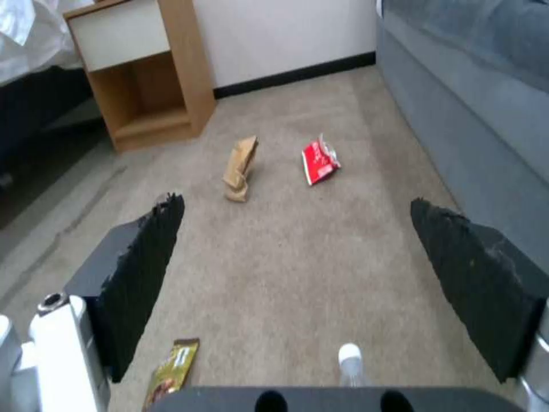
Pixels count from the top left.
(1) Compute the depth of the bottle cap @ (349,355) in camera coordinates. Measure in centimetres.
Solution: 38.9 centimetres
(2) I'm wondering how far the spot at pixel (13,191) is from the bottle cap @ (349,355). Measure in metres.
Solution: 1.543 metres
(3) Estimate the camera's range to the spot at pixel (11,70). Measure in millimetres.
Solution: 890 millimetres
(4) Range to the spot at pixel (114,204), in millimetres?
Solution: 953 millimetres
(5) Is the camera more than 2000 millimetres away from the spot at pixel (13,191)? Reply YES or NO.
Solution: NO
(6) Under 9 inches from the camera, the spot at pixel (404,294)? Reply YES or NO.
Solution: NO
